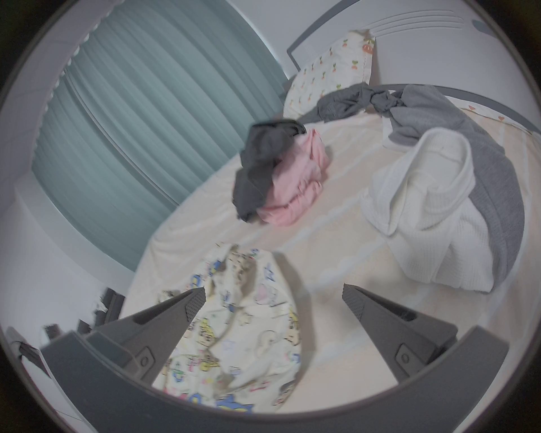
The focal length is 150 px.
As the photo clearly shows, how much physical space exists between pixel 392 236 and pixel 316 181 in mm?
164

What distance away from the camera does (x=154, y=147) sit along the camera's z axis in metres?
1.066

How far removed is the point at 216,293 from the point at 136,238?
2125mm

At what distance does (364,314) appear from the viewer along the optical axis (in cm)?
6.5

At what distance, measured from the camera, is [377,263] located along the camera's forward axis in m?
0.138

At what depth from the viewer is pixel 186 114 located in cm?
100.8

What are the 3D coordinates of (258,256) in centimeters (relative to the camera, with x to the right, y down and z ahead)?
(-1.7, 5.7, 20.6)

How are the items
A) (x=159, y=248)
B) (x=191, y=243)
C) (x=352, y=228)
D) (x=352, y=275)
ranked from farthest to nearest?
(x=159, y=248)
(x=191, y=243)
(x=352, y=228)
(x=352, y=275)

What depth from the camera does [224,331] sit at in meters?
0.182

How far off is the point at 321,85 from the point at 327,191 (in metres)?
0.621

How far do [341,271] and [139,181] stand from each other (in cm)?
182.1

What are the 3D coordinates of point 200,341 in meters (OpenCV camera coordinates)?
(-0.113, 0.200, 0.176)

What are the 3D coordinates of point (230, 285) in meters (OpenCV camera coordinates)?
(-0.060, 0.103, 0.203)

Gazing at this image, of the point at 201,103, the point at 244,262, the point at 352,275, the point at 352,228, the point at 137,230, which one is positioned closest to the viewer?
the point at 352,275

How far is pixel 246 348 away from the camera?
15.4 centimetres

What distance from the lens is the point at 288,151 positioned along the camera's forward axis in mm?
275

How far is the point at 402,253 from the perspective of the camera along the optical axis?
12.4 cm

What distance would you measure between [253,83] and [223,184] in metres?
1.127

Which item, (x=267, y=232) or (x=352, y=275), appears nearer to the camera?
(x=352, y=275)

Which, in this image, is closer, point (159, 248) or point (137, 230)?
point (159, 248)

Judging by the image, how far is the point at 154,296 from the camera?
1.338 ft

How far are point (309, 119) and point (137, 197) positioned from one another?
1.789m

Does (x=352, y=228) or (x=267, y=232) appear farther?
(x=267, y=232)
